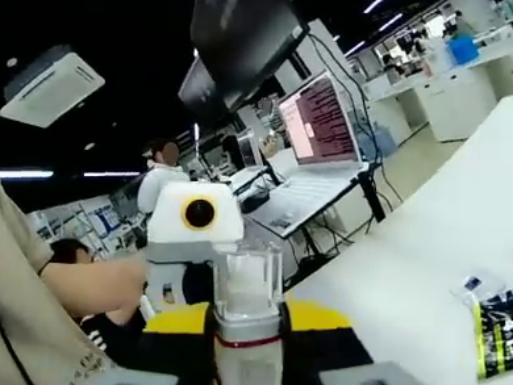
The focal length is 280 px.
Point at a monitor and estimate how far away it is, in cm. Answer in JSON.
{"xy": [318, 128], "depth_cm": 69.3}
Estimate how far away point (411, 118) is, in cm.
334.0
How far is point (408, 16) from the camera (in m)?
4.183
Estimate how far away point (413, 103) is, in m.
3.181
